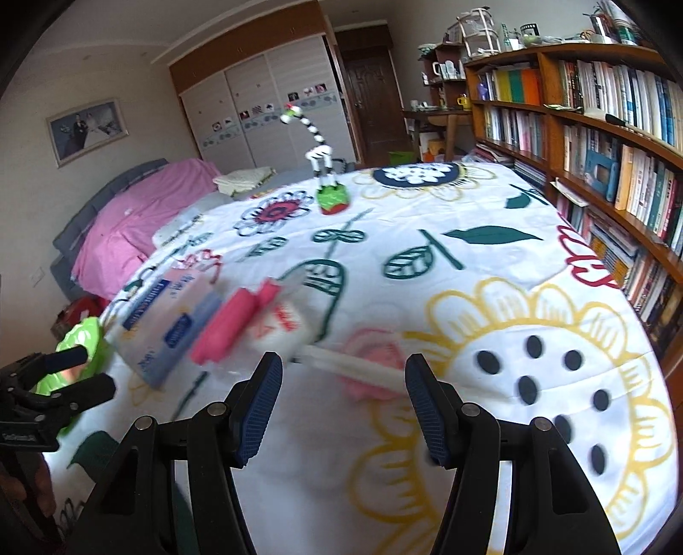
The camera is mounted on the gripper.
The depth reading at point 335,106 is two hundred eighty-six centimetres.
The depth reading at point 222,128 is three hundred two centimetres.
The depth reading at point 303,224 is thirty-six centimetres.
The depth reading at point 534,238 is twenty-three centimetres.
